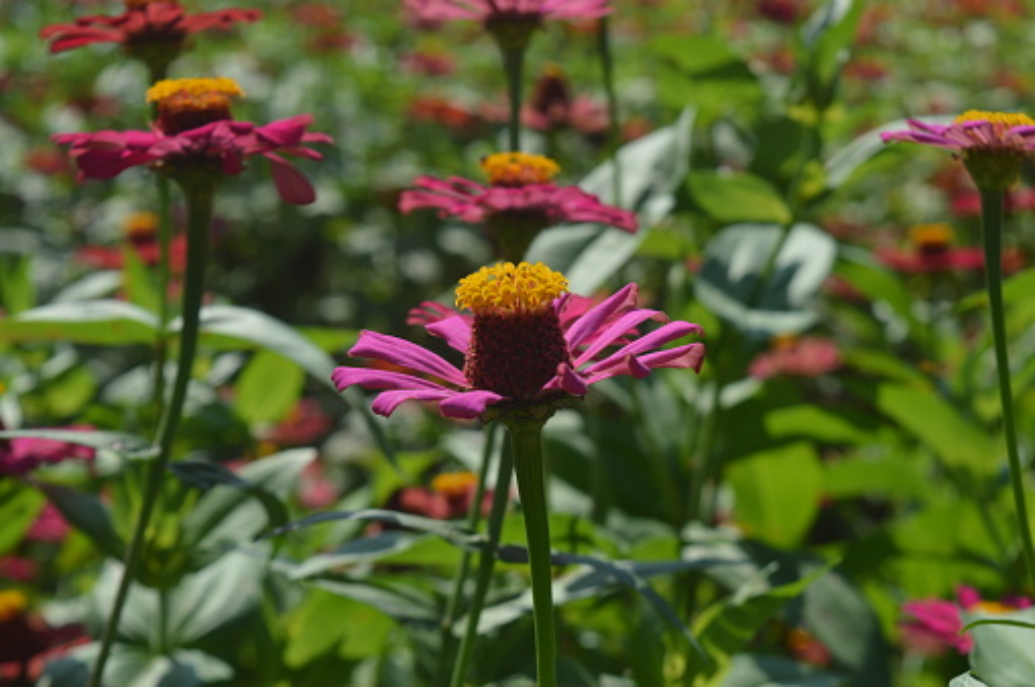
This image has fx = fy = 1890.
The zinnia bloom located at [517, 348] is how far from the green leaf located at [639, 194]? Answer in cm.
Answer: roughly 22 centimetres
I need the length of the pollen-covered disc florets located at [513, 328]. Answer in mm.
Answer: roughly 26 millimetres
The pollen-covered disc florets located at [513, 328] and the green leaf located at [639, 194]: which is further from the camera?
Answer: the green leaf
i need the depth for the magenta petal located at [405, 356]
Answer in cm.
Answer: roughly 35 centimetres
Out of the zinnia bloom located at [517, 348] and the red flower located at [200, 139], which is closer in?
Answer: the zinnia bloom
